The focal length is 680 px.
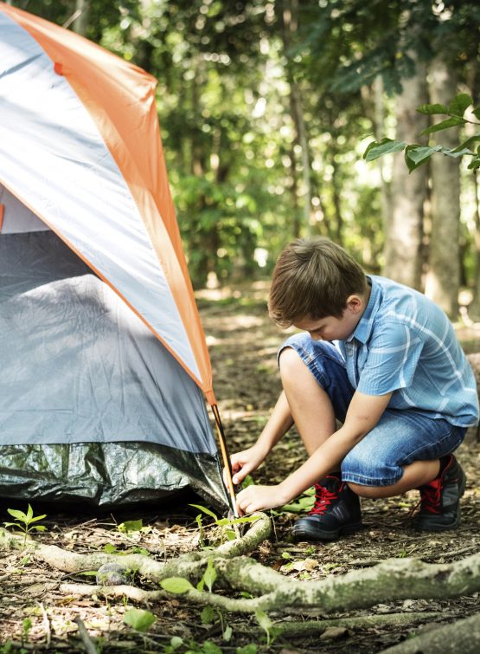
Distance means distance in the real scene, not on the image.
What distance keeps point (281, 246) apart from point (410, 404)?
12.0 meters

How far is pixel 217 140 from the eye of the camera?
10.0m

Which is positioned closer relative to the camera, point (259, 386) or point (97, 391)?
point (97, 391)

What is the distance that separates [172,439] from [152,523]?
0.30 meters

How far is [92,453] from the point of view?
247 centimetres

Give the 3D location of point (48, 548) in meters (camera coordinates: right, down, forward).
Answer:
(-0.57, 0.66, 2.04)

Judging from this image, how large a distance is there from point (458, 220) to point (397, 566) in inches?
206

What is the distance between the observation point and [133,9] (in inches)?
212

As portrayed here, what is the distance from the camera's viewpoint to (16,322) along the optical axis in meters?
2.66

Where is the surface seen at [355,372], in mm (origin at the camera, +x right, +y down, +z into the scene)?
(380, 147, 2232)

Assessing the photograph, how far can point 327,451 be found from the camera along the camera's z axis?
2.07 metres

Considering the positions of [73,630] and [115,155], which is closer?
[73,630]

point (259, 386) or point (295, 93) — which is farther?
point (295, 93)

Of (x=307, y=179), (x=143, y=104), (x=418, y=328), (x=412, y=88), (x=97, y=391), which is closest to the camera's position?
(x=418, y=328)

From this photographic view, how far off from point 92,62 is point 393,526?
7.54ft

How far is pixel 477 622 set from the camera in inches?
52.1

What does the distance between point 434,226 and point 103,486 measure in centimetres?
474

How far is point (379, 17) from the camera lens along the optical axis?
17.2 ft

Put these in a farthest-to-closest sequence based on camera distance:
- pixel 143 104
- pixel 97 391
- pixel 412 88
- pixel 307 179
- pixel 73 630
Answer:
1. pixel 307 179
2. pixel 412 88
3. pixel 143 104
4. pixel 97 391
5. pixel 73 630

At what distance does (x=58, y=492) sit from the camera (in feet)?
7.88

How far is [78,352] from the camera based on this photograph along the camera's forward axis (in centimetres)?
264

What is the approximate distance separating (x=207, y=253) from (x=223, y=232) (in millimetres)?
380

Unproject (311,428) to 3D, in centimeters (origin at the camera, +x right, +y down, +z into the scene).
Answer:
(24, 34, 229)
